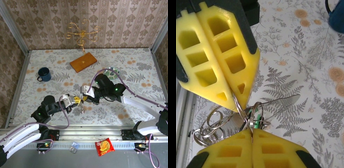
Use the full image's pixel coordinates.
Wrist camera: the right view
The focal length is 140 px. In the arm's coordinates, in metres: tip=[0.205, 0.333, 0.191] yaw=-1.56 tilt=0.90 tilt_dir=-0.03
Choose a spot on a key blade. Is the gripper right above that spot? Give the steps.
Key blade: pixel (288, 101)
Where the gripper would land: (245, 145)
Error right in the image: about 0.090 m
Error up in the image: about 0.084 m
Image right, in the arm's axes = (cos(yaw), sin(yaw)) = (cos(-1.56), sin(-1.56)) = (0.011, -1.000)
Image up, in the arm's axes = (-sin(yaw), cos(yaw)) = (1.000, 0.011)
Move = error right * image right + error up * image up = 0.090 * (0.011, -1.000) + 0.084 * (1.000, 0.011) = (0.085, -0.089) m
Target = tip + move = (0.205, 0.333) + (0.085, -0.089) = (0.290, 0.244) m
Distance to move = sqrt(0.085^2 + (-0.089)^2) = 0.123 m
Lined up (within 0.02 m)? 0.123 >= 0.02, so no
